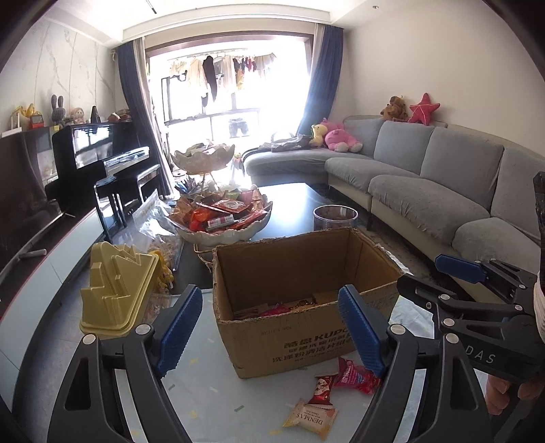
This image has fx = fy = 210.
(1) Would you say the cardboard box at pixel x=300, y=327 or the spot at pixel x=107, y=225 is farther from the camera?
A) the spot at pixel x=107, y=225 B) the cardboard box at pixel x=300, y=327
Solution: A
(2) Relative to the worktop at pixel x=211, y=402, how far back does the spot at pixel x=364, y=113 sit?
A) 633 cm B) 1128 cm C) 200 cm D) 356 cm
Solution: C
(3) Out of the spot at pixel x=322, y=138 and the spot at pixel x=147, y=271, which one is the farther away?
A) the spot at pixel x=147, y=271 B) the spot at pixel x=322, y=138
Solution: B
